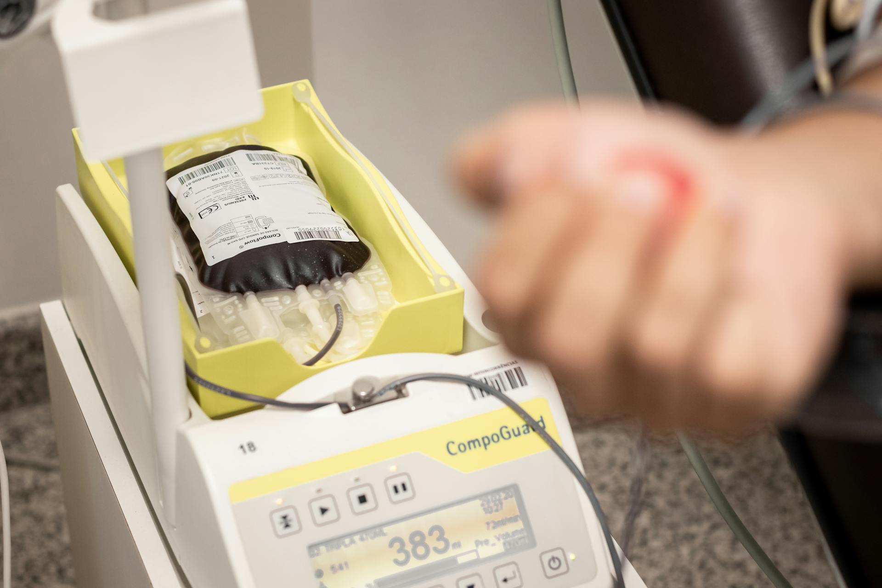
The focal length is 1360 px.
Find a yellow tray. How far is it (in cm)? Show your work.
Position in the image: (351, 202)
Edge pixels: (78, 170), (462, 324)
Apparent size = √((462 − 78)² + (324 − 170)²) = 414 px
Physical size ≈ 24.6 cm
Depth = focal length × physical size / apparent size = 1360 × 24.6 / 414 = 80.8 cm
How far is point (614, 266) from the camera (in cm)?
47.1
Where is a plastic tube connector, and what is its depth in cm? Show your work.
Position in the image: (312, 312)
Edge pixels: (297, 286), (327, 339)
Apparent size = √((327 − 297)² + (339 − 286)²) = 61 px
Physical size ≈ 3.5 cm
Depth = focal length × physical size / apparent size = 1360 × 3.5 / 61 = 78.0 cm
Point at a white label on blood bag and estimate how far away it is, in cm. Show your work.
Position in the image: (254, 203)
Edge pixels: (171, 192), (356, 236)
Apparent size = √((356 − 171)² + (236 − 192)²) = 190 px
Physical size ≈ 11.4 cm
Depth = focal length × physical size / apparent size = 1360 × 11.4 / 190 = 81.6 cm
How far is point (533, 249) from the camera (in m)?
0.478
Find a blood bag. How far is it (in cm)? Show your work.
Position in the image: (272, 253)
Edge pixels: (176, 154), (362, 348)
Apparent size = √((362 − 176)² + (348 − 154)²) = 269 px
Physical size ≈ 15.8 cm
Depth = focal length × physical size / apparent size = 1360 × 15.8 / 269 = 79.9 cm
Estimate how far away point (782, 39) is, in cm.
83.3
